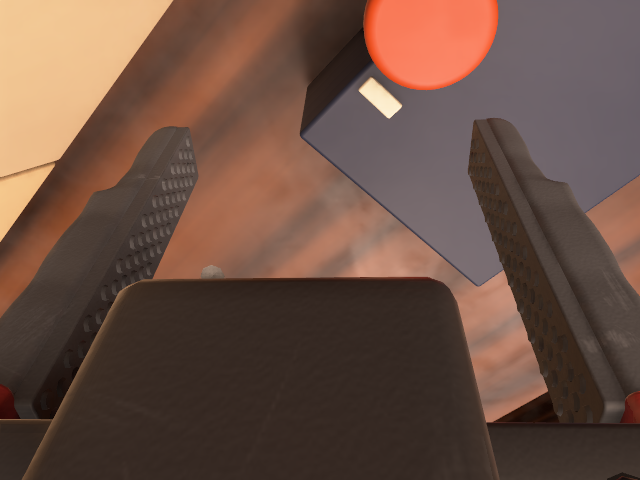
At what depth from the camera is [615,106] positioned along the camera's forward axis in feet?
0.739

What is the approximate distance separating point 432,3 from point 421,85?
0.027 metres

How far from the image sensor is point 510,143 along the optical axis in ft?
0.471

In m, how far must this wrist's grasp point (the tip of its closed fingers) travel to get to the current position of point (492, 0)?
0.073

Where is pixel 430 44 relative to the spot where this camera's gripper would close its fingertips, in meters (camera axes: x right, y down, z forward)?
(0.034, -0.038, 0.021)

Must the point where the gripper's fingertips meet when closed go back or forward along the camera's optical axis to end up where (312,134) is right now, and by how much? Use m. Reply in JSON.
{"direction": "forward", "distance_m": 0.071}

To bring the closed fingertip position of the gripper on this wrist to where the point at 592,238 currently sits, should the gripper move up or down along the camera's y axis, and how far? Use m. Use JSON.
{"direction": "down", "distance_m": 0.027}

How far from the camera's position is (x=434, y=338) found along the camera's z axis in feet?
0.145

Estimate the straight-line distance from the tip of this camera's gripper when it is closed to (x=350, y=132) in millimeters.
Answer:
73

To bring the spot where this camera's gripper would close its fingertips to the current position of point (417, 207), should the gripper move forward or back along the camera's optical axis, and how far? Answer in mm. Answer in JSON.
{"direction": "forward", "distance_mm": 89}

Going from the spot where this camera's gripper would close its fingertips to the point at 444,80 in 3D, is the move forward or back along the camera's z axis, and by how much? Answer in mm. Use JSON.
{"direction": "forward", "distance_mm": 27}

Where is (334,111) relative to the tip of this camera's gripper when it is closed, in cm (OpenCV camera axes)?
(0.3, -2.6, 6.5)

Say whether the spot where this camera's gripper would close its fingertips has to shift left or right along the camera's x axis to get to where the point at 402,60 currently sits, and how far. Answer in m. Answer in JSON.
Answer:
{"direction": "right", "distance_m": 0.025}

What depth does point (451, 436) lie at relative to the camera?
0.037 m

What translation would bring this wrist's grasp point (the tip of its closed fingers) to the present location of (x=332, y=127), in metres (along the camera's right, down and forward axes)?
(0.002, -0.020, 0.069)

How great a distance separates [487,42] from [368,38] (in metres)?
0.039

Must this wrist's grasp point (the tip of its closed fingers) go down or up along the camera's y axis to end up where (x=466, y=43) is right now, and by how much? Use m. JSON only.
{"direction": "up", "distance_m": 0.038}

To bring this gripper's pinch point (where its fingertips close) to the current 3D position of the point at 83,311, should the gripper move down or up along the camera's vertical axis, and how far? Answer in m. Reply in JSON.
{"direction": "down", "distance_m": 0.039}

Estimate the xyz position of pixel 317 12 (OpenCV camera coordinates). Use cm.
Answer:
(-0.1, -10.8, 26.6)

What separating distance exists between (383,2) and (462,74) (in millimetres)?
37
